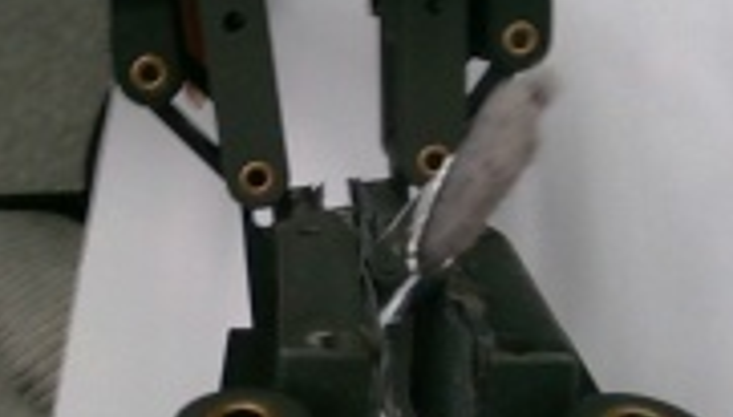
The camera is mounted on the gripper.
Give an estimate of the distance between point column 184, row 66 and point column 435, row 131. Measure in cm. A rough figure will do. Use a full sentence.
distance from point column 184, row 66 to point column 435, row 131 is roughly 4 centimeters
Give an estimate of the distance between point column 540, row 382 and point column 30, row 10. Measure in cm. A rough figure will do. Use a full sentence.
distance from point column 540, row 382 to point column 30, row 10 is roughly 122 centimeters
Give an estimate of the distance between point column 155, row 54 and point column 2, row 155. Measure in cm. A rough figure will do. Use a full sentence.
distance from point column 155, row 54 to point column 2, row 155 is roughly 101 centimeters
